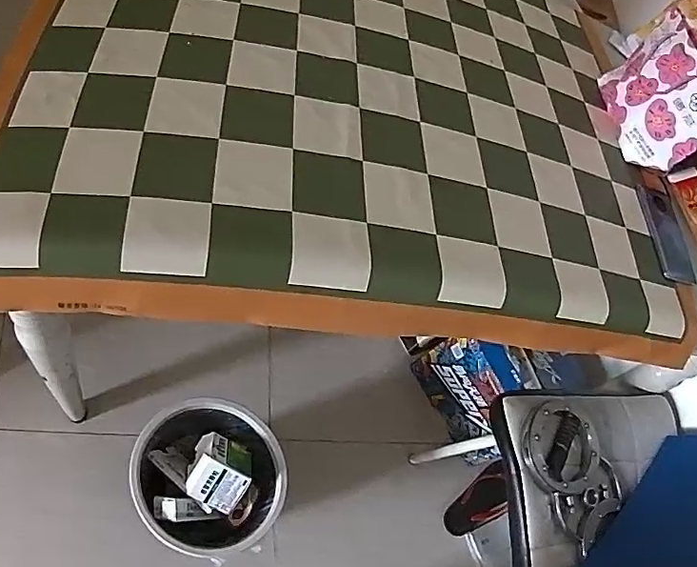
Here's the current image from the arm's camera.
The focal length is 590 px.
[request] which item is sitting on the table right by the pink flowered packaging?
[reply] a dark phone-like slab
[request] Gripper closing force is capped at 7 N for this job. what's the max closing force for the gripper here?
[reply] 7 N
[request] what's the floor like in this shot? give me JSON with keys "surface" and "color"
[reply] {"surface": "tile", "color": "grey"}
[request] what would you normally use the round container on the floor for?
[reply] It's used for holding trash until it's thrown out.
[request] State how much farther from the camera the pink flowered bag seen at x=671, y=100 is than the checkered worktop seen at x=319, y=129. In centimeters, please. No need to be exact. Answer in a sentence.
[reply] Along the viewing axis, the pink flowered bag seen at x=671, y=100 lies beyond the checkered worktop seen at x=319, y=129 by 12 cm.
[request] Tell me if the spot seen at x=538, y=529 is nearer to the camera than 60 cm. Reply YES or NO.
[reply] NO
